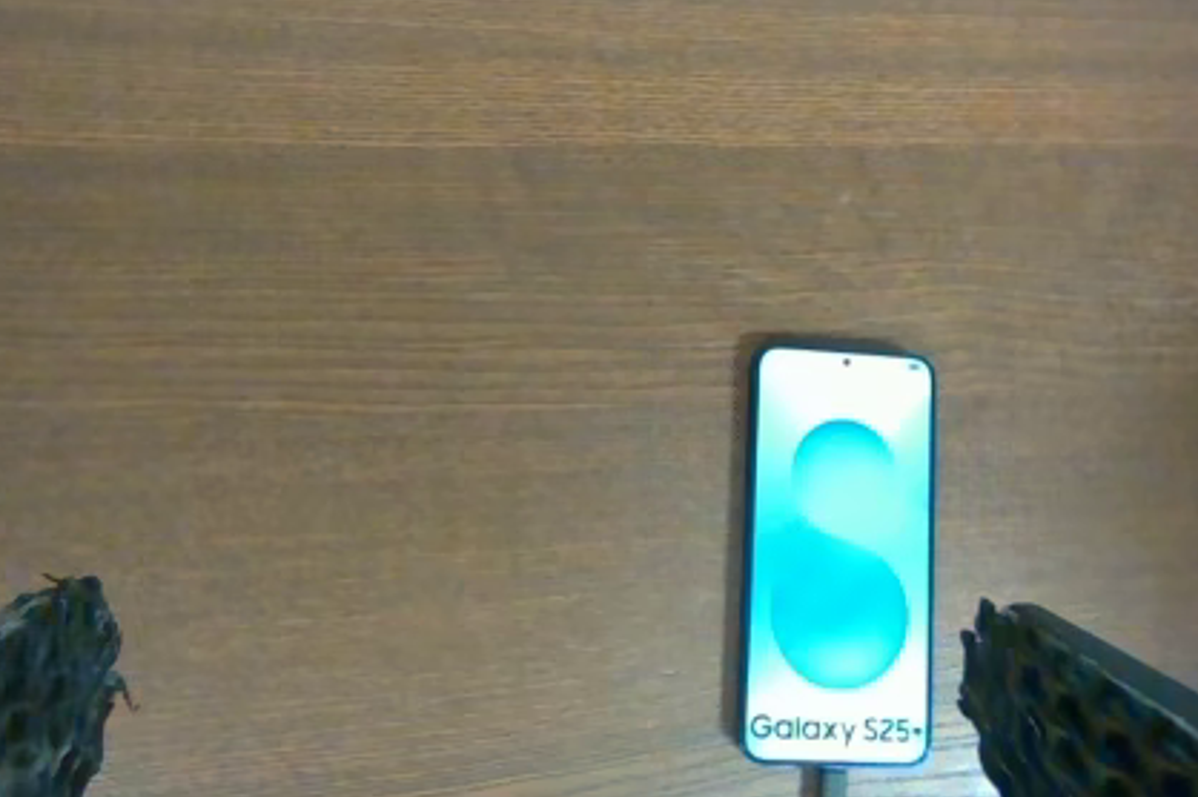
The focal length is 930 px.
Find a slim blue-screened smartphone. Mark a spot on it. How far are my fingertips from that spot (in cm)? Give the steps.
Where the fingertips would meet: pixel (548, 646), depth ≈ 9.5 cm
Slim blue-screened smartphone: pixel (838, 397), depth ≈ 37.1 cm
Forward = object depth - fingertip depth = 37.1 - 9.5 = 27.6 cm
Right of the fingertips ≈ 11.3 cm
Down from the fingertips ≈ -0.2 cm
Straight-line distance = √(forward² + right² + down²) = √(27.6² + 11.3² + (-0.2)²) = 29.8 cm
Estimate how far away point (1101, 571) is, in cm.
38.6
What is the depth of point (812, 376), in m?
0.37
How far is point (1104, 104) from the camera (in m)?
0.42
